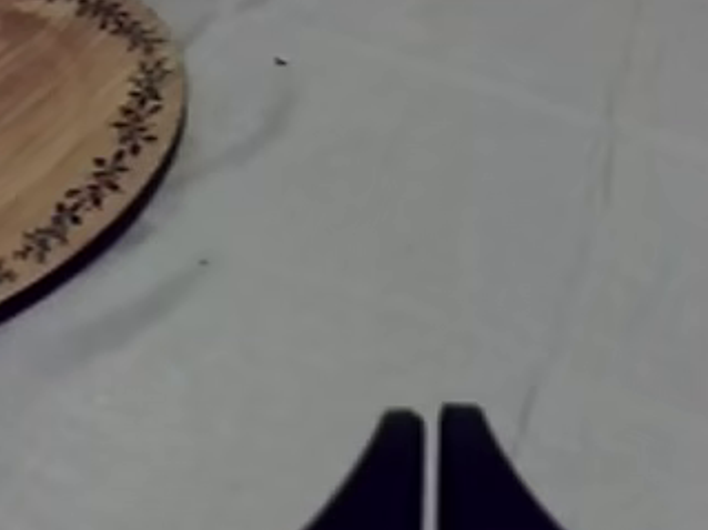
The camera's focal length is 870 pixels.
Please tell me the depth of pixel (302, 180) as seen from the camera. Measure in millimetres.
Around 372 millimetres.
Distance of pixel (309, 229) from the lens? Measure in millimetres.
354 millimetres or so.
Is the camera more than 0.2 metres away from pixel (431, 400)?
yes
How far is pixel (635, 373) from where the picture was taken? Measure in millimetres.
Pixel (635, 373) sits about 325 millimetres away.
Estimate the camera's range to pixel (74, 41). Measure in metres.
About 0.408 metres from the camera.
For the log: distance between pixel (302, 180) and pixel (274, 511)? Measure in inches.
It's about 6.0 inches.
